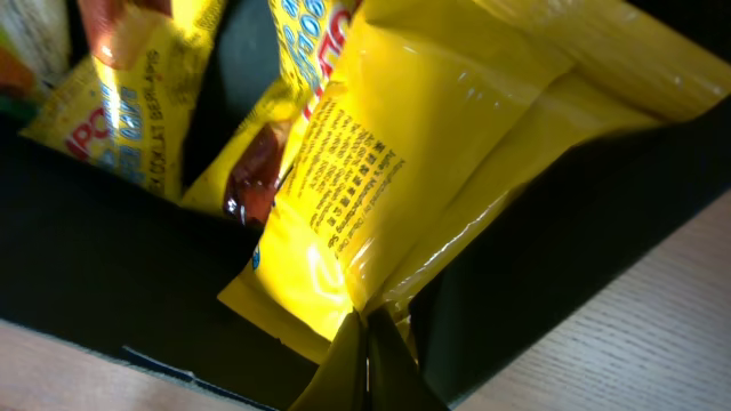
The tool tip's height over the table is seven centimetres.
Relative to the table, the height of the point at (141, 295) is six centimetres.
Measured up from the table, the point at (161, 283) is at six centimetres.
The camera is thirteen centimetres above the table.
